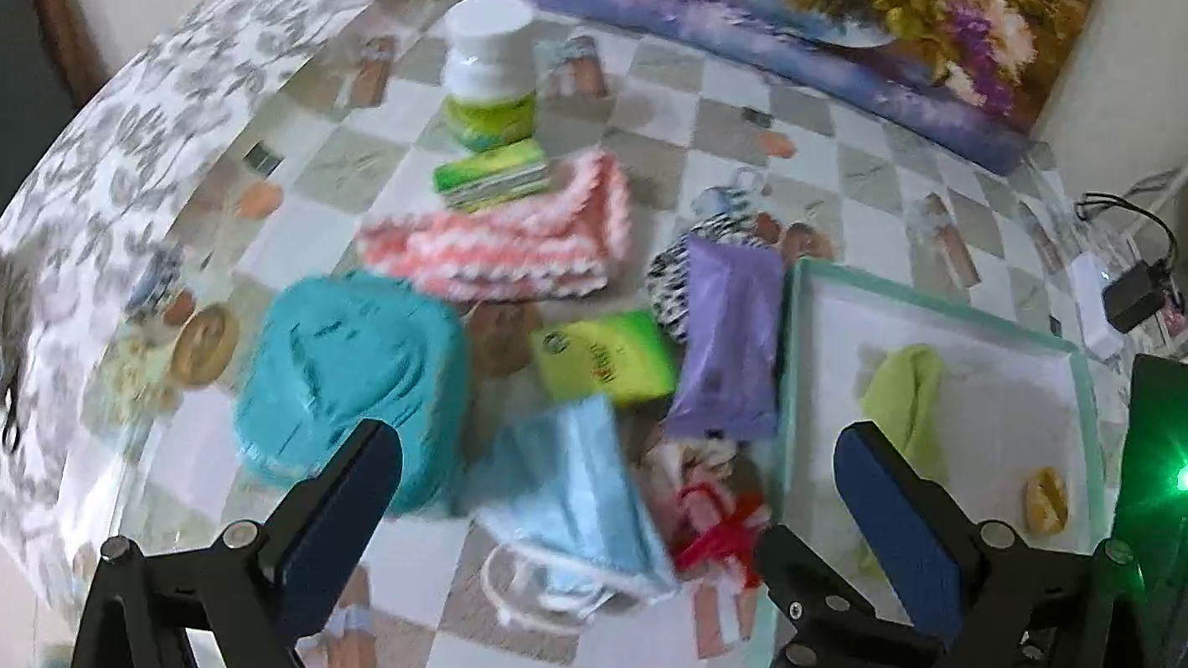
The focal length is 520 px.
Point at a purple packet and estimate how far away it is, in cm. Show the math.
Position in the image: (735, 282)
Endpoints: (720, 431), (742, 246)
Span in pixels = sqrt((742 - 720)^2 + (431 - 246)^2) = 186 px
Actual span ≈ 9.3 cm
Distance from the camera = focal length * actual span / span in pixels = 520 * 9.3 / 186 = 26.0 cm
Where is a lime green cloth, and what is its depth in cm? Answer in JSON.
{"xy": [898, 404], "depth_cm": 23.6}
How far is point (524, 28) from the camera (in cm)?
25.3
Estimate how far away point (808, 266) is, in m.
0.292
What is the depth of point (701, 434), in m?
0.231
